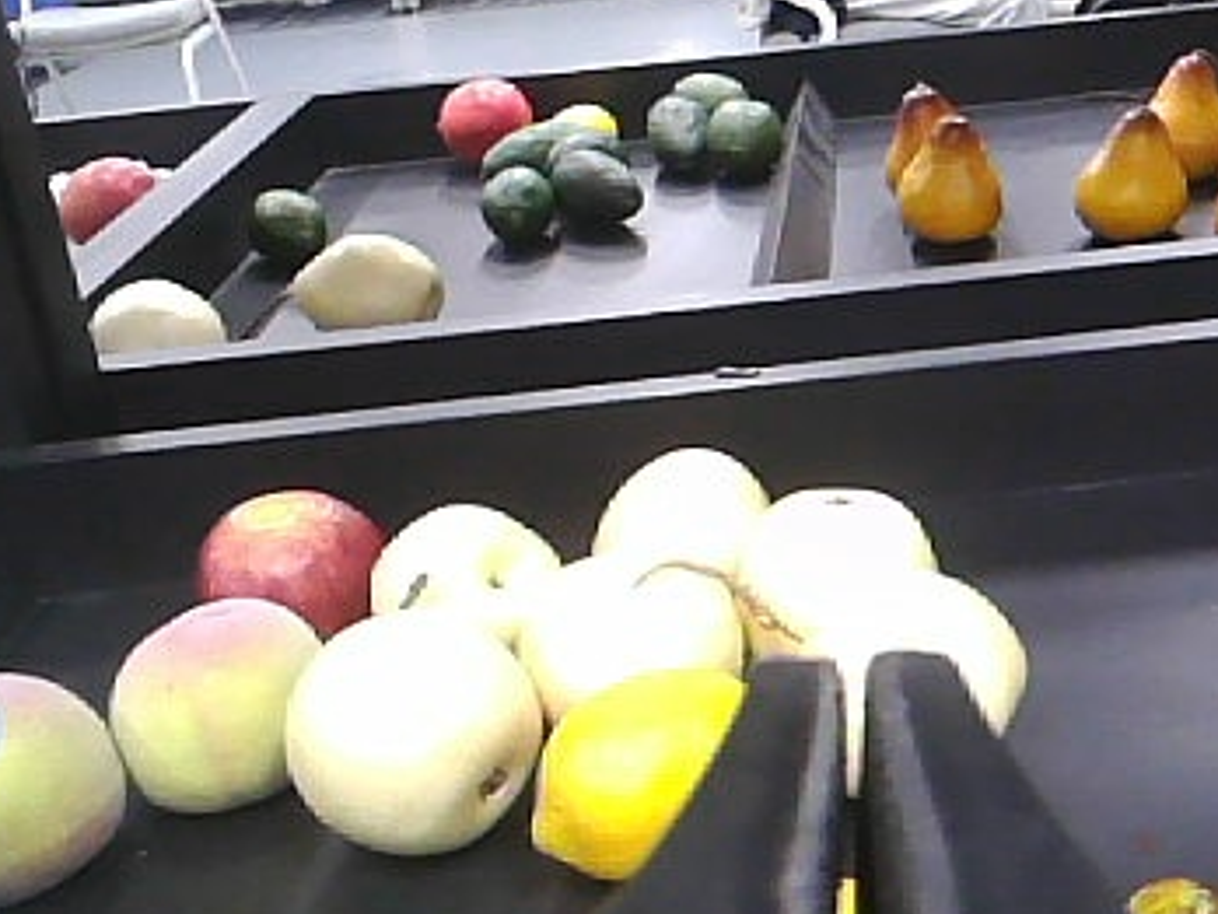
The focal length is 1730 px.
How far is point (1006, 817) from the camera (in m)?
0.09
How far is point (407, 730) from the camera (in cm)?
58.0
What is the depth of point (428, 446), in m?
0.82
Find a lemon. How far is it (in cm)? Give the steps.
Position in the image: (631, 765)
Opposite edges: (566, 863), (677, 668)
Size in pixels = √((677 − 566)² + (863 − 668)²) = 224 px
Actual size ≈ 7.1 cm
Depth = focal length × actual size / size in pixels = 1730 × 7.1 / 224 = 54.8 cm
